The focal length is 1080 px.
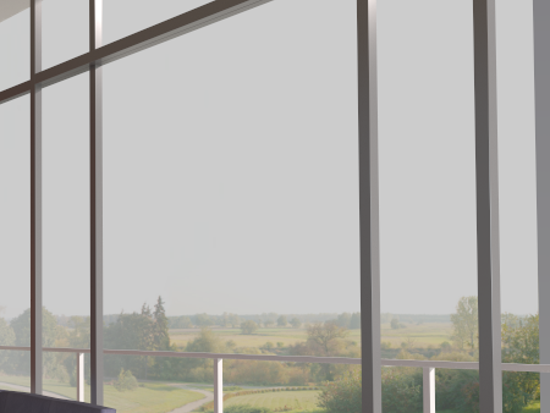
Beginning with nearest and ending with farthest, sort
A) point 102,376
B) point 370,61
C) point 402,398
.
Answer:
point 370,61 → point 102,376 → point 402,398

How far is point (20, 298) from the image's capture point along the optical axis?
23.9 meters

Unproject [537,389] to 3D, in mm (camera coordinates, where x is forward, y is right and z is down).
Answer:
(23788, 5642, 3959)

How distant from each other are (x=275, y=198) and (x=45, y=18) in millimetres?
6620

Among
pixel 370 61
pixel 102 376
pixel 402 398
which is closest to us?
pixel 370 61

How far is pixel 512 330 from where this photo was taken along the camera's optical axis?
23.9 meters

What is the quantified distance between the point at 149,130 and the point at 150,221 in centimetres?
206

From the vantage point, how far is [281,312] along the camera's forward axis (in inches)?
941

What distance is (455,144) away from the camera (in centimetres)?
2432

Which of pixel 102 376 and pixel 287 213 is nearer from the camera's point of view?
pixel 102 376

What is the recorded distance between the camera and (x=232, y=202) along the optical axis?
79.2 feet

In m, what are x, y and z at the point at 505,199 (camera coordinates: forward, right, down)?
(24.21, 4.99, -0.12)

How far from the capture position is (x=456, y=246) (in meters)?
24.1

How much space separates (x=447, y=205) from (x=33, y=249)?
19740mm

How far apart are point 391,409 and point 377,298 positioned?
2089 centimetres

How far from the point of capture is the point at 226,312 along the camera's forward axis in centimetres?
2389

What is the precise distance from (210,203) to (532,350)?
7.67m

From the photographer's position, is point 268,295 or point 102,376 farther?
point 268,295

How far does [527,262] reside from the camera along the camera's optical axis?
24.1 meters

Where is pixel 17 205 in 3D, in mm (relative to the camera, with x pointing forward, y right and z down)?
(24095, -5790, -25)

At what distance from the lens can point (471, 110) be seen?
24.4 metres

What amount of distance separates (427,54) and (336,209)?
3.95 m

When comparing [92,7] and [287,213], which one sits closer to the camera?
[92,7]
